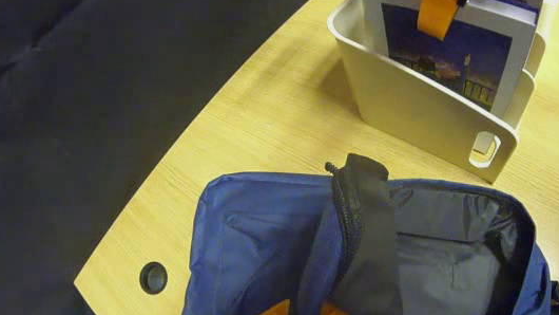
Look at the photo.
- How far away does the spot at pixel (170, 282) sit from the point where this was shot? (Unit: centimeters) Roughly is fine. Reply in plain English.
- Somewhere near 47 centimetres.
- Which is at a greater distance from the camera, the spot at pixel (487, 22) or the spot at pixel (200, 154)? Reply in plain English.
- I'd go with the spot at pixel (200, 154).
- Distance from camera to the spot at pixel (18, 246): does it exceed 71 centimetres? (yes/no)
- No.
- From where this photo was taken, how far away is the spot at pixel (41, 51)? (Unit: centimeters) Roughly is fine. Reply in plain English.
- About 27 centimetres.
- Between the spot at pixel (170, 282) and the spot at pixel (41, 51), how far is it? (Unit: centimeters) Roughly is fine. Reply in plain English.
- The distance is about 40 centimetres.
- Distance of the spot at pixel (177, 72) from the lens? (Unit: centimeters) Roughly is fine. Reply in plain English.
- It's roughly 48 centimetres from the lens.
